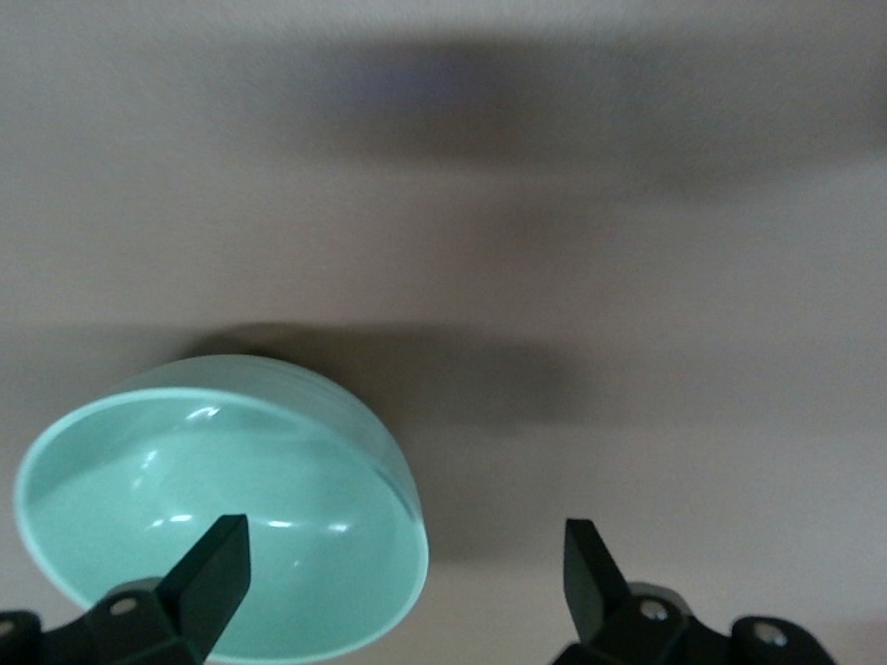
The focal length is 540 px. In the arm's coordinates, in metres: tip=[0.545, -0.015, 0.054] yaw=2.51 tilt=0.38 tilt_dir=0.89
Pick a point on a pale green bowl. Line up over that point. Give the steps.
Pale green bowl: pixel (208, 437)
Where the gripper would land: (413, 507)
Gap right in the image ≈ -0.088 m
Gap up in the image ≈ -0.011 m (as if seen from straight overhead; perspective puts the point's pixel above the landing spot)
Image right, in the arm's axes = (cos(yaw), sin(yaw)) = (cos(2.51), sin(2.51)) = (-0.807, 0.590)
Image up, in the arm's axes = (-sin(yaw), cos(yaw)) = (-0.590, -0.807)
Move = gap right · image right + gap up · image up = -0.088 · (-0.807, 0.590) + (-0.011) · (-0.590, -0.807) = (0.078, -0.043) m
New position = tip + move = (0.545, -0.015) + (0.078, -0.043) = (0.623, -0.058) m
Length of the move = √(0.078² + (-0.043)²) = 0.089 m
Lined up already (within 0.02 m)? 0.089 ≥ 0.02, so no
